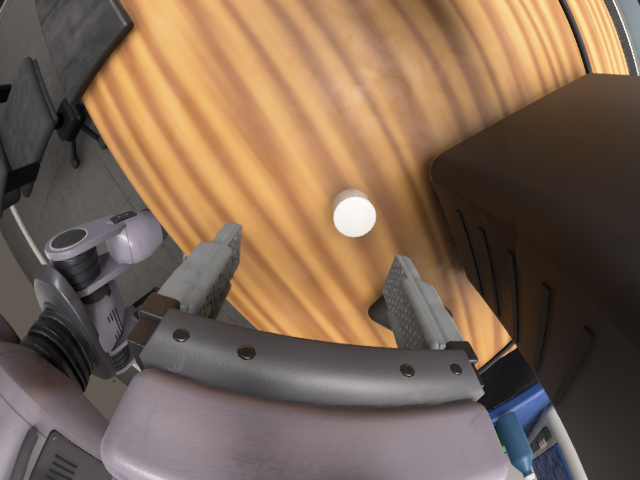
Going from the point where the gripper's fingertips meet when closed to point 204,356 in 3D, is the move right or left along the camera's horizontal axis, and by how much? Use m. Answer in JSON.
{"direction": "left", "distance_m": 0.025}

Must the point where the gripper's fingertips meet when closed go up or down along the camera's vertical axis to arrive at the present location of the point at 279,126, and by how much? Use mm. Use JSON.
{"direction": "up", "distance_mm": 132}

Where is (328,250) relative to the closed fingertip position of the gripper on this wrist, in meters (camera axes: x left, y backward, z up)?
(-0.013, -0.155, -0.001)

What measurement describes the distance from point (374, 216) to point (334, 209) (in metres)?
0.042

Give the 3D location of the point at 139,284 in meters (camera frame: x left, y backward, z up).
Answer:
(1.166, -1.308, -0.288)

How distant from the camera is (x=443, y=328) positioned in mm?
92

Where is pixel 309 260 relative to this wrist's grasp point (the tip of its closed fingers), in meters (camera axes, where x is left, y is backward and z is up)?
(0.011, -0.161, -0.014)

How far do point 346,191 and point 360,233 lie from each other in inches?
1.92

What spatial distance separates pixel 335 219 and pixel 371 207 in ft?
0.128

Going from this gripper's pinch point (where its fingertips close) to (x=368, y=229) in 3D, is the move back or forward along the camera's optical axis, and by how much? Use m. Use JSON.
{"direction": "forward", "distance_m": 0.107}

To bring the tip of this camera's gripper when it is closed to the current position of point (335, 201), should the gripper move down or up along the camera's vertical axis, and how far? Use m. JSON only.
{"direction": "up", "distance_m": 0.054}

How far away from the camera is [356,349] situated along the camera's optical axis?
2.53 inches

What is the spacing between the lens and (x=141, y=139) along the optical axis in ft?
0.789

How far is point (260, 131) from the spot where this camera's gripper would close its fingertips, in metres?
0.169

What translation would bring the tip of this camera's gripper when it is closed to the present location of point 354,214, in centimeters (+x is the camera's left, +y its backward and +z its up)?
(-3.7, -9.7, 3.8)

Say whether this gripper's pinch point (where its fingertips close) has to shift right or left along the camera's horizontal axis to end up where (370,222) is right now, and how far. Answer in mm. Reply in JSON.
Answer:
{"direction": "right", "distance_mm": 55}

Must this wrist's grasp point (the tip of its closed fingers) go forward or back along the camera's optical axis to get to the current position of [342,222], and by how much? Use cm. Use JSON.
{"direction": "forward", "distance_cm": 10.2}

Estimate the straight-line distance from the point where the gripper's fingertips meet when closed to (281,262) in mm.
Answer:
170

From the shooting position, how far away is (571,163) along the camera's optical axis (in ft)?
0.315

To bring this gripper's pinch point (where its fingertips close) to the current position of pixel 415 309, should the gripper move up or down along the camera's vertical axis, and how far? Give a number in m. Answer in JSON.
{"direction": "down", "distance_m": 0.020}
